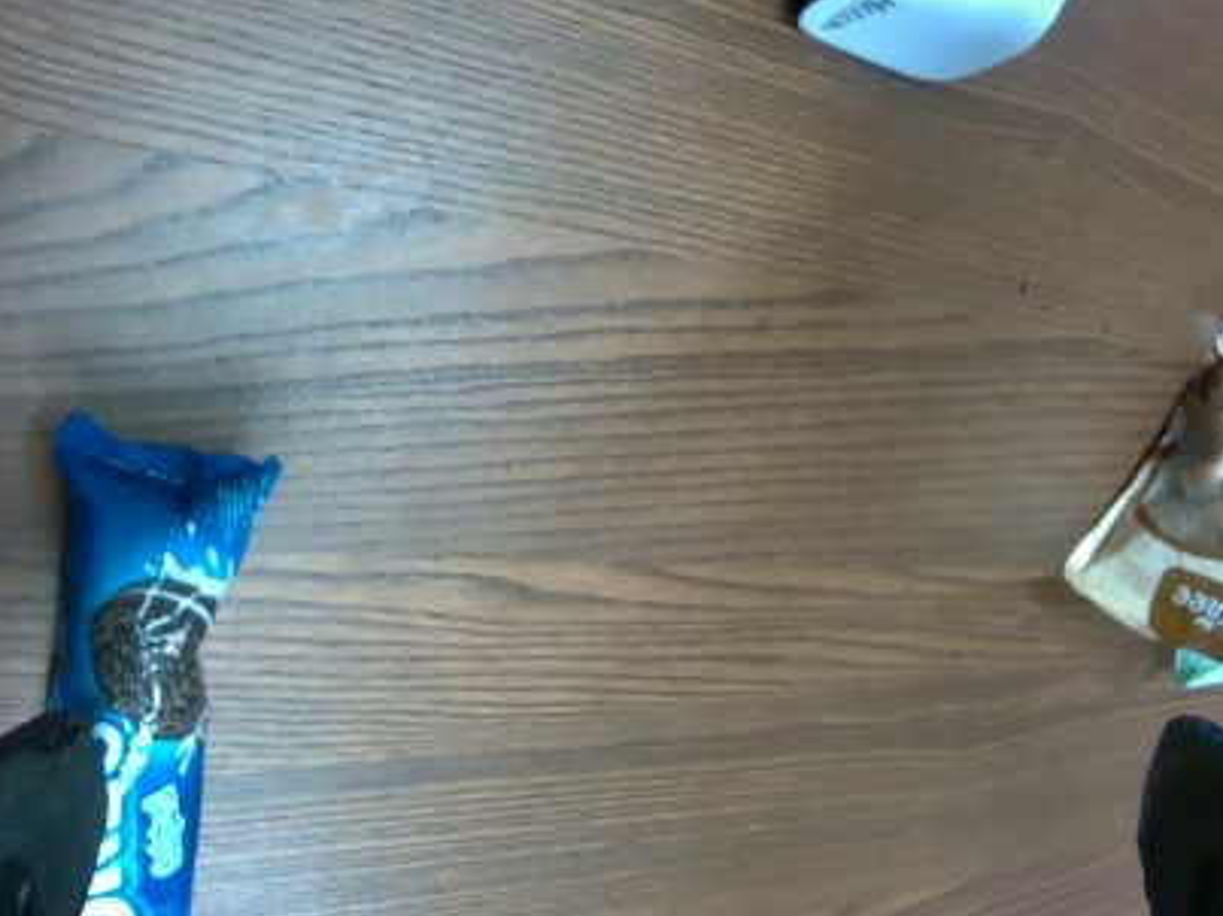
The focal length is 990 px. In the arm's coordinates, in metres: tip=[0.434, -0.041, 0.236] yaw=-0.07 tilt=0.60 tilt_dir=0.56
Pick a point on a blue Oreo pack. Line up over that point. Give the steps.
Blue Oreo pack: pixel (162, 498)
Going straight down, the gripper lands at: (235, 457)
Offset right in the picture ≈ -0.021 m
Offset up in the picture ≈ -0.009 m
Picture right, in the arm's axes = (cos(yaw), sin(yaw)) = (cos(-0.07), sin(-0.07)) = (0.998, -0.070)
Picture up, in the arm's axes = (-sin(yaw), cos(yaw)) = (0.070, 0.998)
Move = offset right * picture right + offset up * picture up = -0.021 * (0.998, -0.070) + (-0.009) * (0.070, 0.998) = (-0.022, -0.008) m
Target = tip + move = (0.434, -0.041) + (-0.022, -0.008) = (0.412, -0.049) m
Length of the move = sqrt((-0.022)^2 + (-0.008)^2) = 0.023 m
Lined up already (within 0.02 m)? 0.023 >= 0.02, so no
